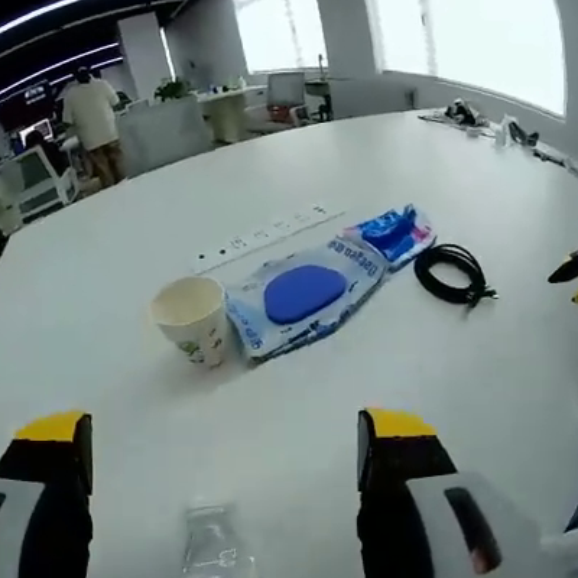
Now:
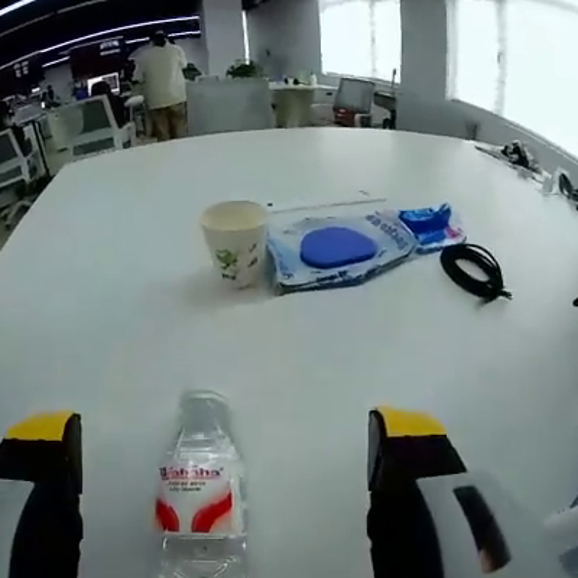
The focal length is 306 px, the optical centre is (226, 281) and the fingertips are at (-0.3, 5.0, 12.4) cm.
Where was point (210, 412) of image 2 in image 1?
[212, 531]
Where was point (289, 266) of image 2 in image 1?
[257, 331]
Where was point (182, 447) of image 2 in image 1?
[194, 562]
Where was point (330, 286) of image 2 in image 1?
[304, 344]
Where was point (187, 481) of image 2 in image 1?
out of view
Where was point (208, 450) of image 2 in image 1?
[219, 562]
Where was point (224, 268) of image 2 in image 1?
[189, 355]
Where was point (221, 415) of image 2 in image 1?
[223, 523]
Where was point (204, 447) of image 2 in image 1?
[214, 560]
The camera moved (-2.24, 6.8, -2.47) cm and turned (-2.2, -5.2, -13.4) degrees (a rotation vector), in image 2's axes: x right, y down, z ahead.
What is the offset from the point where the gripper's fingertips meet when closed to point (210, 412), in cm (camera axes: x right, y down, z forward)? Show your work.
In image 1: (212, 531)
Lens distortion: too large to triangulate
Estimated depth ≈ 18.6 cm
Right of the camera ≈ -1.0 cm
Down from the camera ≈ 8.6 cm
Offset = (right, down, depth) - fingertips = (-1.0, 8.6, 18.6) - (-0.3, 5.0, 12.4) = (-0.7, 3.6, 6.2) cm
Would closing now pinch that exact spot? no
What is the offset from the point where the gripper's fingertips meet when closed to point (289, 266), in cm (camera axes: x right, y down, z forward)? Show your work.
In image 1: (257, 331)
Lens distortion: small
Corrected for the turn = (257, 331) rotated by (2.2, 5.2, 13.4) degrees = (274, 329)
Disparity in y = 329 - 266 = 63 px
Pixels from centre = 329 - 281 = 48 px
Depth = (focal length * move down - pixels from centre * move ahead) / disparity = (306 * 6.8 - 48 * (-2.47)) / 63 = (2080.8 - (-118.56)) / 63 = 2199.36 / 63 = 34.9 cm
Right of the camera ≈ 7.4 cm
Down from the camera ≈ -1.7 cm
Offset = (right, down, depth) - fingertips = (7.4, -1.7, 34.9) - (-0.3, 5.0, 12.4) = (7.7, -6.7, 22.5) cm
Would closing now pinch that exact spot? no
